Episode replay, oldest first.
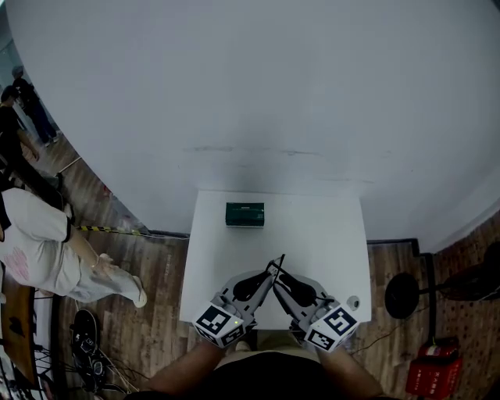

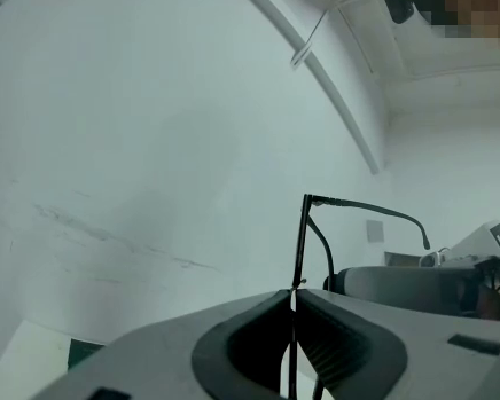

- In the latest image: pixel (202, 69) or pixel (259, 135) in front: pixel (202, 69)
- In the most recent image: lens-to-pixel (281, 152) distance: 67.8 centimetres
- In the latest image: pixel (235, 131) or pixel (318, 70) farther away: pixel (318, 70)
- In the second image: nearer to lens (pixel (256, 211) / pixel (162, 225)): pixel (162, 225)
